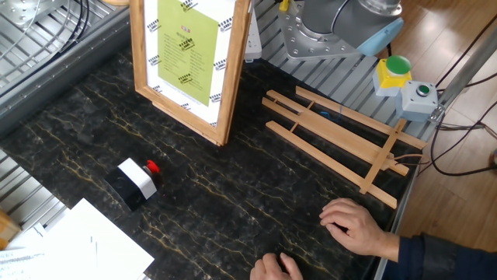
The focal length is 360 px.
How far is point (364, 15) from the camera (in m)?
0.849
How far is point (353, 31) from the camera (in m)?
0.887
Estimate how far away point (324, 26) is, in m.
0.953
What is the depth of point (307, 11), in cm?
96.2
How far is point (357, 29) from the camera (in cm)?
87.7
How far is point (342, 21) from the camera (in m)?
0.896
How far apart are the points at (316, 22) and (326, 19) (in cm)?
4.2
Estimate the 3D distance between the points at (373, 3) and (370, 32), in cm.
6.5
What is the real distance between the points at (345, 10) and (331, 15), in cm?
3.8
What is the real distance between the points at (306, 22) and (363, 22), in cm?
18.0
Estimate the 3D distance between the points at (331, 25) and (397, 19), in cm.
15.6
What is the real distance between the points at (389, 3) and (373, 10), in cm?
3.5
